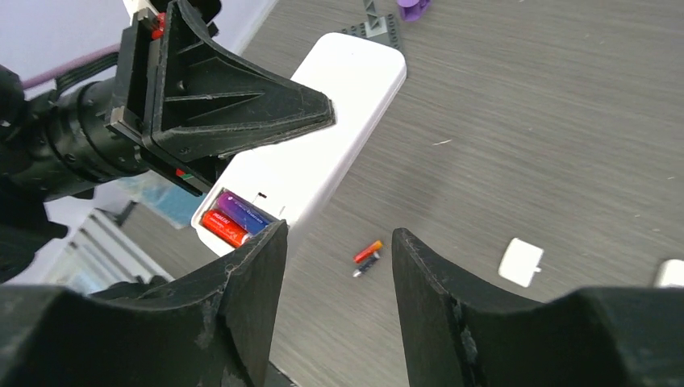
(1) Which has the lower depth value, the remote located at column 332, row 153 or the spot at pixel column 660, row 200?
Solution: Between the remote located at column 332, row 153 and the spot at pixel column 660, row 200, the one that comes first in depth is the remote located at column 332, row 153.
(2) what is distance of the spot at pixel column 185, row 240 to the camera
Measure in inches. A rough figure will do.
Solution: The camera is separated from the spot at pixel column 185, row 240 by 22 inches.
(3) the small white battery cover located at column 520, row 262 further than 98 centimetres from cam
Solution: no
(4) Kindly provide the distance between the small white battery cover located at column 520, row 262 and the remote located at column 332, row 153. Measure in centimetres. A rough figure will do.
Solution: The small white battery cover located at column 520, row 262 and the remote located at column 332, row 153 are 33 centimetres apart.
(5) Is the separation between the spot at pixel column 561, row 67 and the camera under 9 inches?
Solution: no
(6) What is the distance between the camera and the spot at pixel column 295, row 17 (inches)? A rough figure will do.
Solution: The spot at pixel column 295, row 17 is at a depth of 26 inches.
